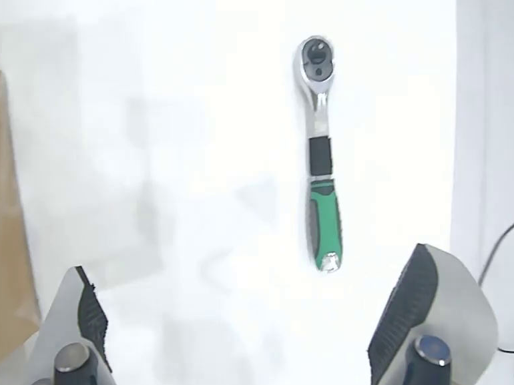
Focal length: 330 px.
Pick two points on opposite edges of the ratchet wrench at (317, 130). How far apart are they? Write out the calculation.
Real span: about 20.2 cm
Edge pixels: (313, 36), (323, 271)
Span in the image = sqrt((323 - 313)^2 + (271 - 36)^2) = 235 px
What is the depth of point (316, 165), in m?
0.286
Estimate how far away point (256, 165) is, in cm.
30.0
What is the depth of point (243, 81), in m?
0.284
